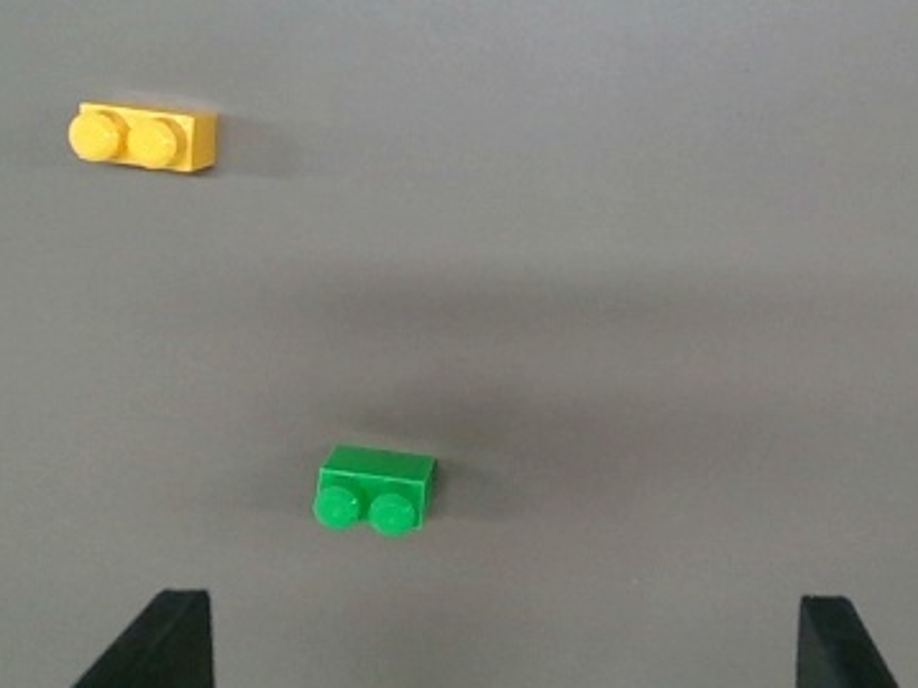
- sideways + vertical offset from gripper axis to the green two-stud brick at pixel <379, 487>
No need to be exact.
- You'd move 0.10 metres left and 0.12 metres down.
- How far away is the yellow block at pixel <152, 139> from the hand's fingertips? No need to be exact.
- Close to 0.44 metres.
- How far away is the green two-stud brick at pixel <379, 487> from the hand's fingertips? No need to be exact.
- Close to 0.44 metres.
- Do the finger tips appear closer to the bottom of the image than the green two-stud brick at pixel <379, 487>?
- Yes.
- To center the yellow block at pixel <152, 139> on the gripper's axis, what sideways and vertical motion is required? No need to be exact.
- Shift 0.22 metres left and 0.08 metres up.
